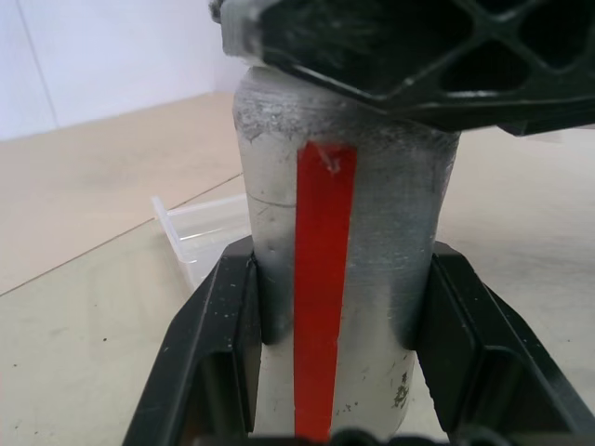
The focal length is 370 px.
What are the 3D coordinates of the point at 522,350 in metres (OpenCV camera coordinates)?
(0.037, 0.021, 0.060)

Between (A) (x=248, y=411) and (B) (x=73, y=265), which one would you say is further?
(B) (x=73, y=265)

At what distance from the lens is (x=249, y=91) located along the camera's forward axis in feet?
0.207

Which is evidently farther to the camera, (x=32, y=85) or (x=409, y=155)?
(x=32, y=85)

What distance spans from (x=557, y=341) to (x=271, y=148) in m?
0.197

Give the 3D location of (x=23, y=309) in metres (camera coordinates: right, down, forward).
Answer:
(-0.167, 0.052, 0.222)

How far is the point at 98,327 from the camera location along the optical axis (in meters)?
0.208

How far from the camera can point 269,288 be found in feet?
0.255

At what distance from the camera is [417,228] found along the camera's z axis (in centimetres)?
6.7

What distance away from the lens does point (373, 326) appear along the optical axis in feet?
0.246

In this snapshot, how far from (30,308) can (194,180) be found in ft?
0.663

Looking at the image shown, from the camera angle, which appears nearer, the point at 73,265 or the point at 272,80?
the point at 272,80

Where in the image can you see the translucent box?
(200, 233)

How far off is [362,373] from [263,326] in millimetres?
24

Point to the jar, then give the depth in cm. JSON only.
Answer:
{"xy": [344, 233], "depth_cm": 6.4}

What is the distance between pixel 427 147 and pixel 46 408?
0.637 feet

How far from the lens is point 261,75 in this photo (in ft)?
0.202

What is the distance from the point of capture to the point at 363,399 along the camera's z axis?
0.085m

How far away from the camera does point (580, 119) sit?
0.201 feet
